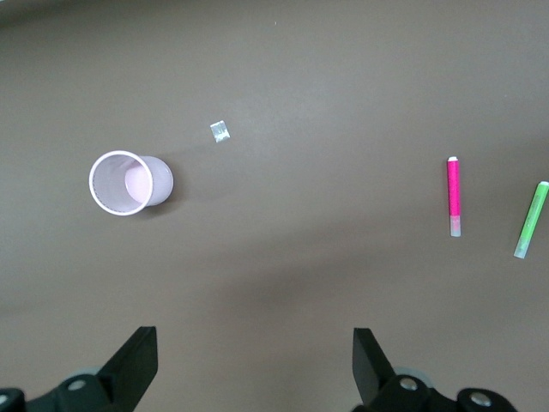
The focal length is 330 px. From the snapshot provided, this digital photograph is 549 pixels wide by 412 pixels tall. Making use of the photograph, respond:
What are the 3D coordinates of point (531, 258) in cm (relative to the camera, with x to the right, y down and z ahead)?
(43.3, 8.4, 56.2)

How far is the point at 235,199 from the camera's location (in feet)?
1.82

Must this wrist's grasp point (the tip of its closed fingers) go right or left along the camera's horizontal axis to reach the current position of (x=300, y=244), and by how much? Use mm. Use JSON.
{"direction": "right", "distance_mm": 50}

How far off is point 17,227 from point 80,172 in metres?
0.15

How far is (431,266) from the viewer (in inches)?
22.29

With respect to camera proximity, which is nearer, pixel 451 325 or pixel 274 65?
pixel 274 65

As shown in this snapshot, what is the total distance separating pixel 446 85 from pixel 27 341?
2.767 feet

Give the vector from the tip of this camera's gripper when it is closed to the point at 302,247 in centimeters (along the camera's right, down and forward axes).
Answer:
(5.3, 0.2, 40.0)

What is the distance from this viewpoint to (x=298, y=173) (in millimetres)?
548

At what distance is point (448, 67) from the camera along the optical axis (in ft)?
1.71

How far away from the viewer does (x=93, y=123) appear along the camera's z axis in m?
0.54

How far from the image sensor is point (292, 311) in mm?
579

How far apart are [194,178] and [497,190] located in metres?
0.50

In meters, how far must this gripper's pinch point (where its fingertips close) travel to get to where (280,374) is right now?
0.49

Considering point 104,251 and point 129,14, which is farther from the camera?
point 104,251

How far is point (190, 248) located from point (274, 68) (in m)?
0.33

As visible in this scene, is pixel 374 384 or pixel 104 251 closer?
pixel 374 384

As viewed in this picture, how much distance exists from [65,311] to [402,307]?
59.4cm

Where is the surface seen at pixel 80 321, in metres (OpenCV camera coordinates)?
(-0.351, 0.199, 0.587)

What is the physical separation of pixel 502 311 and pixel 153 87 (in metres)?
0.70

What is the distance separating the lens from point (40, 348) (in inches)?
23.39

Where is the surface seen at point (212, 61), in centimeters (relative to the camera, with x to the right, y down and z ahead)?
(-10.3, -23.6, 52.6)

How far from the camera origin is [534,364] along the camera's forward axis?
58.6cm

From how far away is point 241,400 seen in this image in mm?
602

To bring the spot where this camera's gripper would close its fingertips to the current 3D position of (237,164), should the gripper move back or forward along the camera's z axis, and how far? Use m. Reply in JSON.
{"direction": "forward", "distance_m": 0.383}
